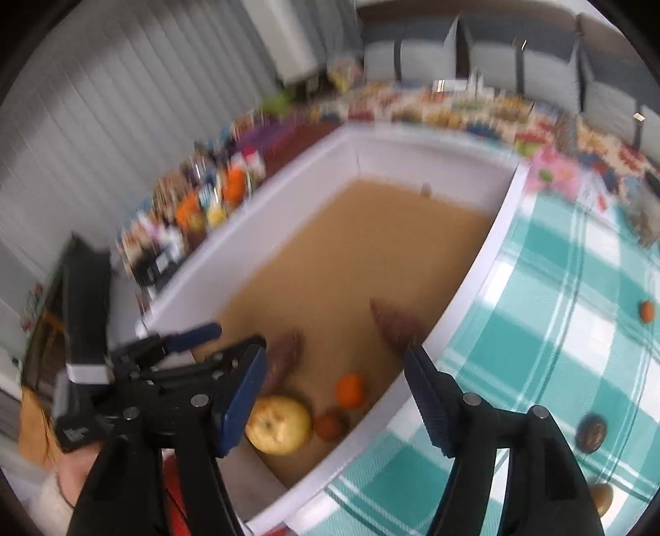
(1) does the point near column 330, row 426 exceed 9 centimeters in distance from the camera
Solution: yes
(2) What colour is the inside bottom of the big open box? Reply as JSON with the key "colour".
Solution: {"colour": "brown"}
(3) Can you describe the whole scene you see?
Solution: A white-sided open box with a brown bottom sits on a checked cloth, with a few fruit- and vegetable-like items inside it and several more on the cloth to the right. Behind it are a colourful patterned cover, a row of grey cushions and a cluttered pile of small items beside a pale curtain. Black gripper parts are in the foreground, and part of a person's hand shows at the lower left.
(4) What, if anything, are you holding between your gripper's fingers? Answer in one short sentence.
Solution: I don't appear to be holding anything.
